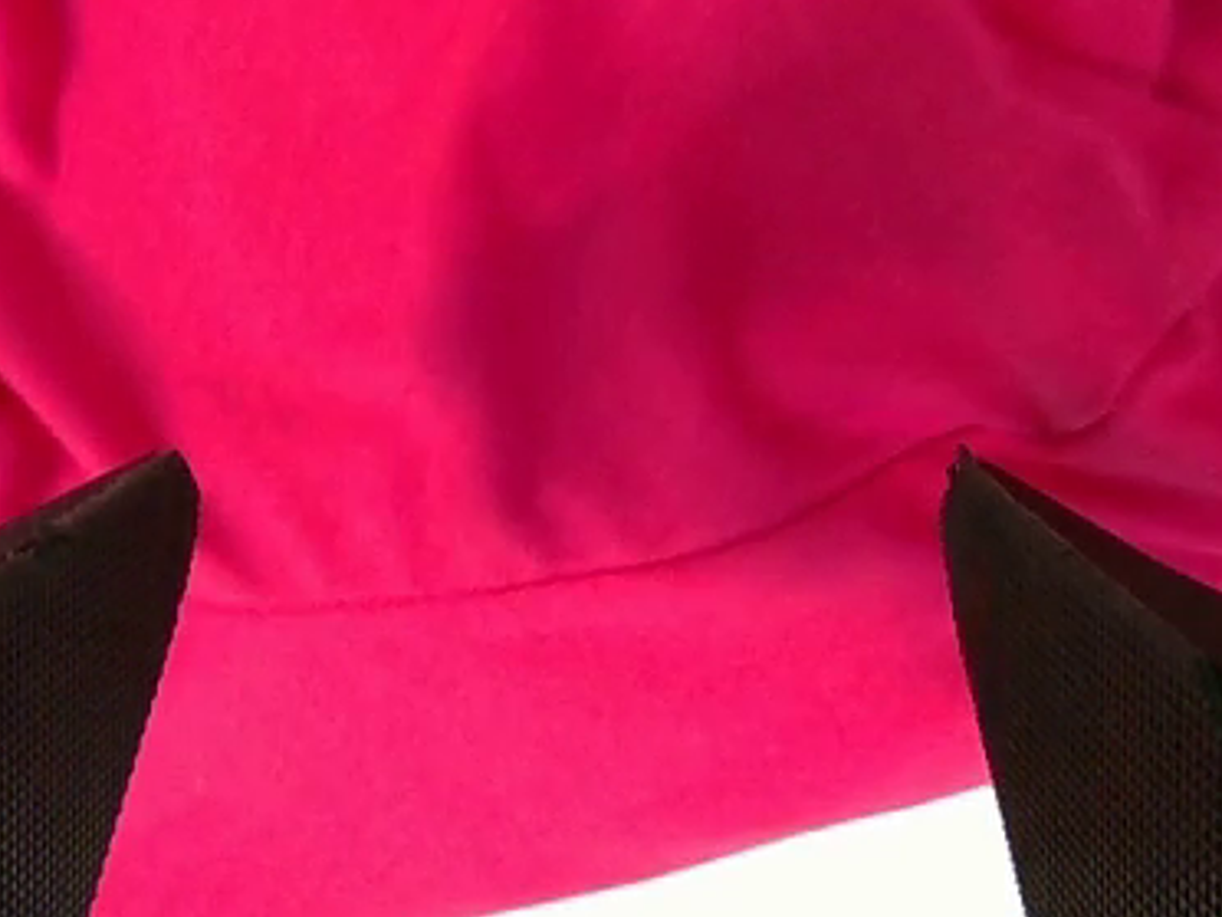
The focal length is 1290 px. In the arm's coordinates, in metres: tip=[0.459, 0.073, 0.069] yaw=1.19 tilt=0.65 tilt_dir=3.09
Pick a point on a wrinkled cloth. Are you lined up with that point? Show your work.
Wrinkled cloth: at (523, 50)
Going straight down, the gripper lands at: (629, 403)
Offset right in the picture ≈ -0.014 m
Offset up in the picture ≈ 0.047 m
Picture right, in the arm's axes = (cos(yaw), sin(yaw)) = (cos(1.19), sin(1.19)) = (0.372, 0.928)
Picture up, in the arm's axes = (-sin(yaw), cos(yaw)) = (-0.928, 0.372)
Move = offset right × picture right + offset up × picture up = -0.014 × (0.372, 0.928) + 0.047 × (-0.928, 0.372) = (-0.049, 0.004) m
Goal = tip + move = (0.459, 0.073) + (-0.049, 0.004) = (0.410, 0.077) m
Length of the move = √((-0.049)² + 0.004²) = 0.049 m
Lined up (within 0.02 m)? 0.049 ≥ 0.02, so no
